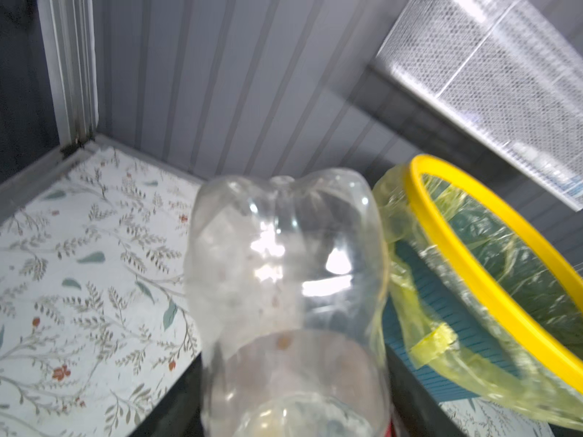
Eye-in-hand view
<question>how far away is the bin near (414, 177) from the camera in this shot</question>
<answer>Approximately 24.4 cm.</answer>
